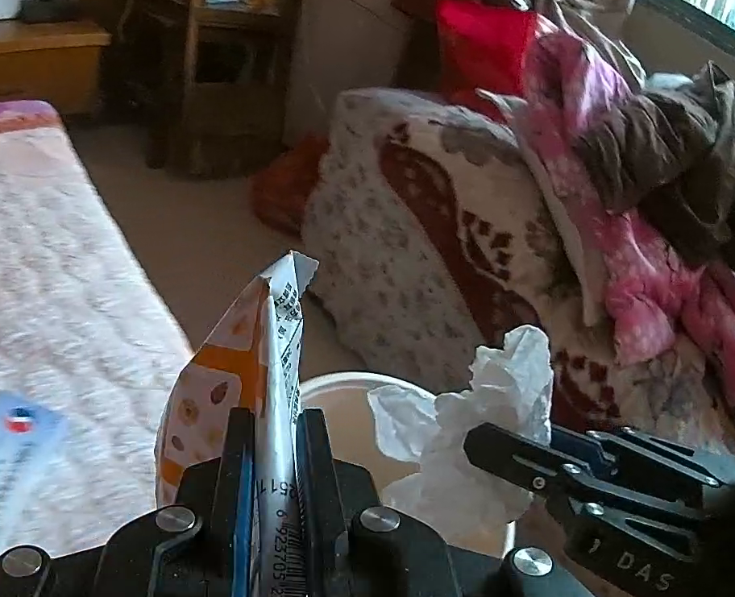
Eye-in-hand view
Query: How far is the tissue @ <474, 417> from me, looking through this camera (millimetres)?
Result: 196 mm
Query: Camera-to-spot at pixel <38, 51> range (millimetres)?
Result: 1003 mm
Query: Can you tell how far the spot at pixel <243, 89> is from the camera (millimetres)?
Result: 1342 mm
Query: How far is the spot at pixel <243, 89> away from the spot at pixel <583, 506> (millimetres)?
Result: 1445 mm
Query: The spot at pixel <498, 287> from the tissue @ <474, 417>, distance (millimetres)?
Result: 540 mm
Query: Distance from the spot at pixel <589, 388> to the spot at pixel <479, 447> (millimetres)?
Result: 517 mm
Query: Calculate the distance from the spot at pixel <38, 51> to the spot at pixel <128, 478>. Use millimetres.
Result: 1311 mm
